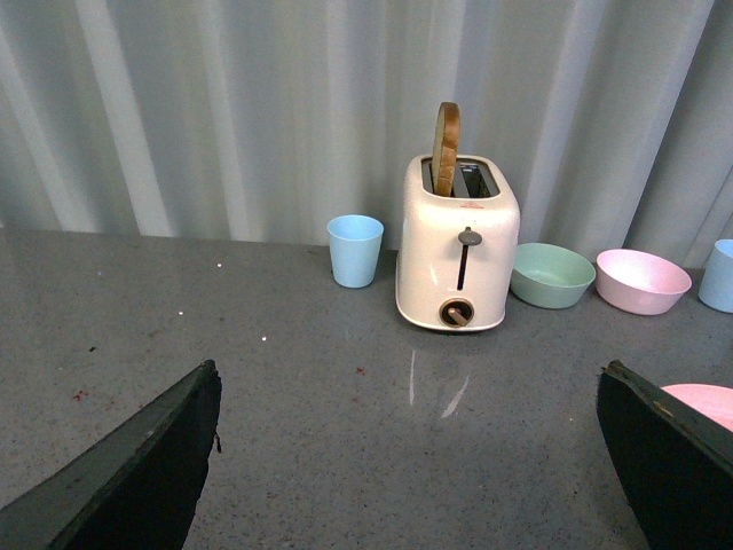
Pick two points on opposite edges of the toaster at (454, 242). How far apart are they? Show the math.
Actual size ~ 12.6 cm
Edge pixels: (401, 238), (515, 248)
Apparent size = sqrt((515 - 401)**2 + (248 - 238)**2) = 114 px
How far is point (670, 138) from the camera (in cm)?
63.4
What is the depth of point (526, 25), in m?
0.581
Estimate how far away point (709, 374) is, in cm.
51.3
